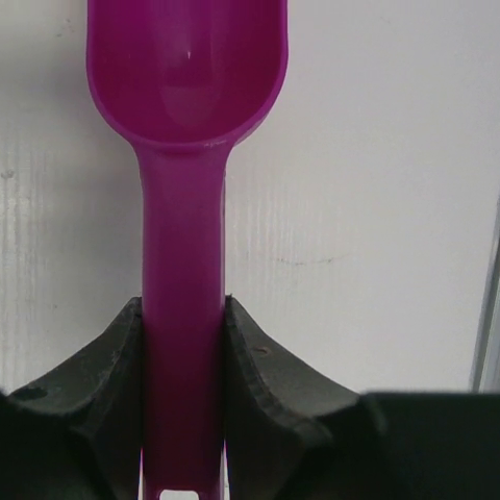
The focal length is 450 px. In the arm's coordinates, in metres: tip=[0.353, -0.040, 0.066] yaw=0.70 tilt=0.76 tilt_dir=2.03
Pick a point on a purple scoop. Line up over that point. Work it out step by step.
Purple scoop: at (186, 56)
Going straight down, the gripper lands at: (185, 307)
Gap right in the image ≈ 0.000 m
Gap up in the image ≈ 0.078 m
Image right, in the arm's axes = (cos(yaw), sin(yaw)) = (cos(0.70), sin(0.70)) = (0.765, 0.644)
Image up, in the arm's axes = (-sin(yaw), cos(yaw)) = (-0.644, 0.765)
Move = gap right * image right + gap up * image up = 0.000 * (0.765, 0.644) + 0.078 * (-0.644, 0.765) = (-0.050, 0.060) m
Goal = tip + move = (0.353, -0.040) + (-0.050, 0.060) = (0.303, 0.020) m
Length of the move = sqrt((-0.050)^2 + 0.060^2) = 0.078 m
Lined up to begin with (within 0.02 m)? 0.078 >= 0.02, so no
